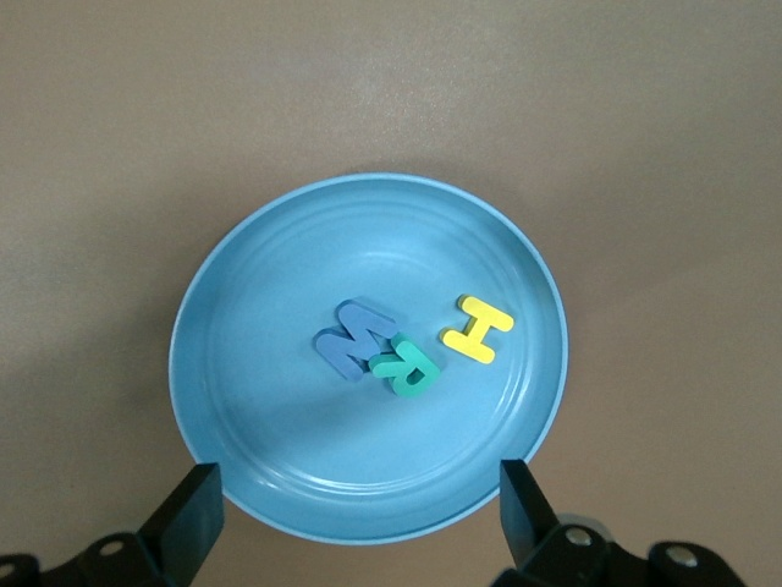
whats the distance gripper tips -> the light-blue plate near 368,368 The Euclidean distance from the gripper fingertips to the light-blue plate near 368,368 is 3.6 inches.
